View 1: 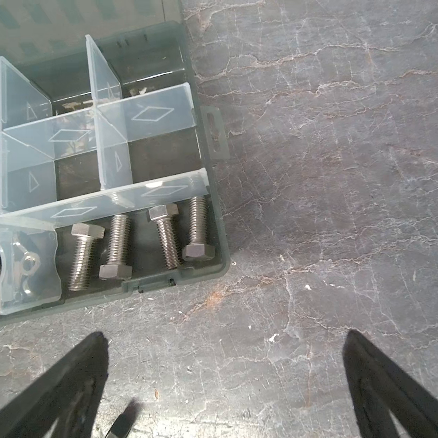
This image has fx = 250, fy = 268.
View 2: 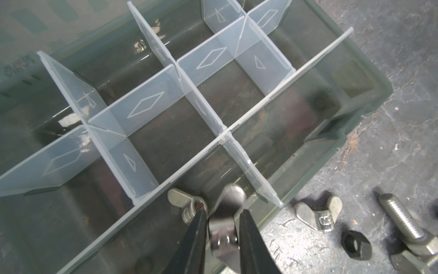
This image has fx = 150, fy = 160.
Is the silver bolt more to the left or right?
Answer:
right
